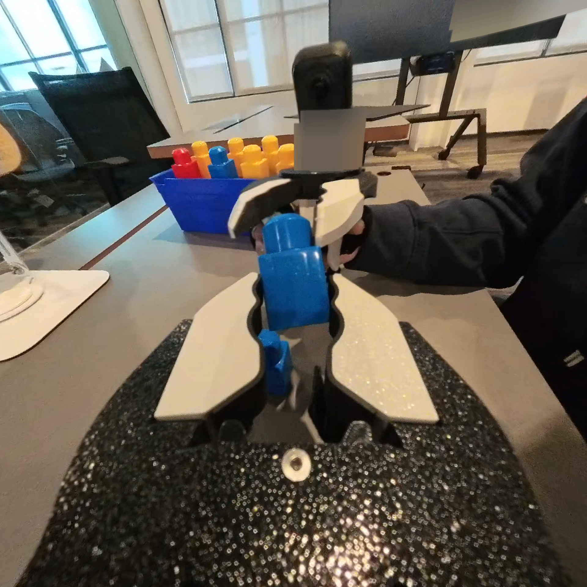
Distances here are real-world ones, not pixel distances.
Distance from the point at (x=71, y=2) to the point at (x=271, y=329)?

Roughly 207.0 in.

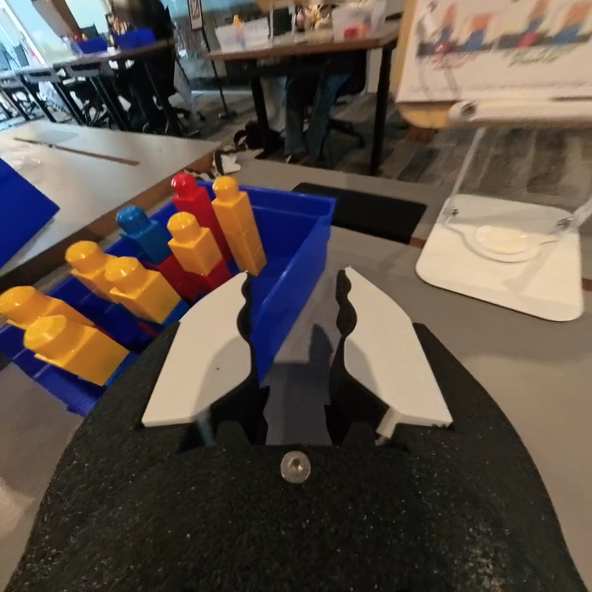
Distance from the point at (x=197, y=43) to the point at (x=570, y=199)?

Roughly 216.7 in.

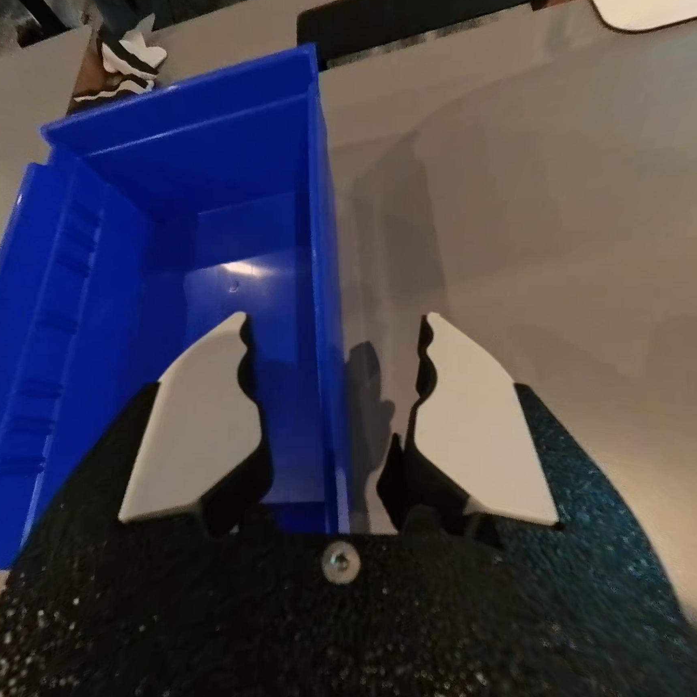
Distance from the point at (x=162, y=317) to the point at (x=372, y=197)?

Roughly 8.3 in.

